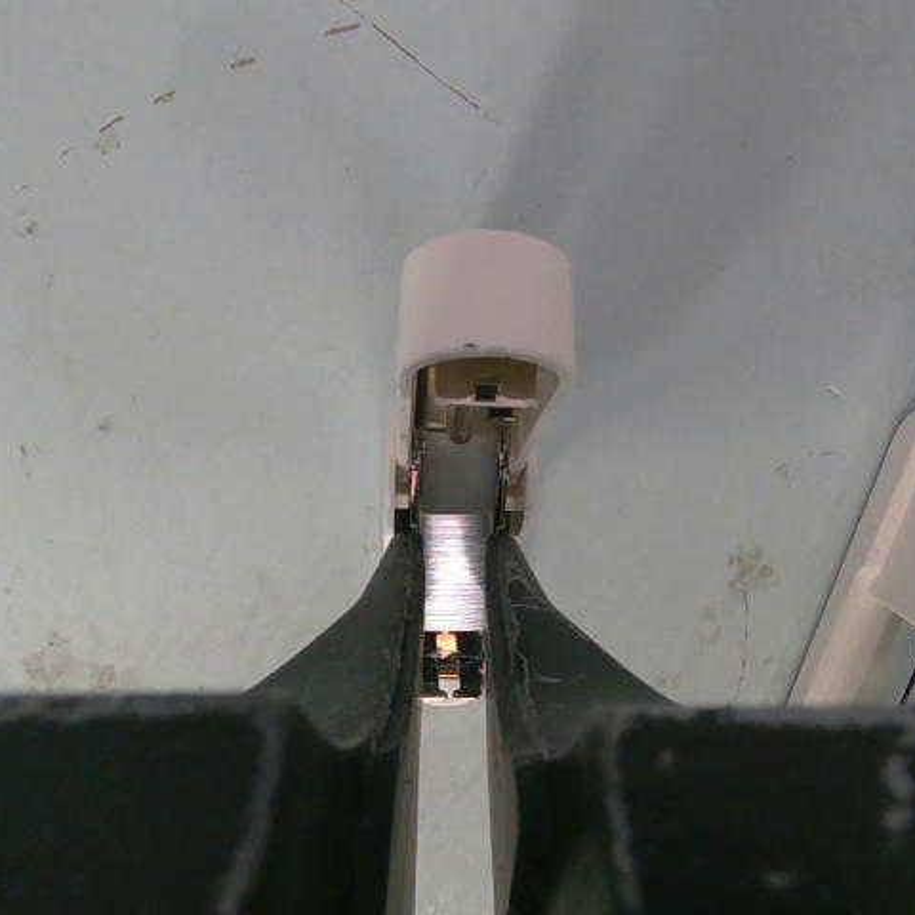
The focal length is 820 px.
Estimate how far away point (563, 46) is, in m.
0.152
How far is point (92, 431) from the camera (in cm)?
16.2
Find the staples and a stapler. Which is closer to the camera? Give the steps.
Staples: at (458, 595), depth ≈ 14.1 cm
Stapler: at (485, 305), depth ≈ 9.9 cm
Comparison: 9.9 < 14.1
Closer to the camera: stapler
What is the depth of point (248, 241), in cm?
15.6
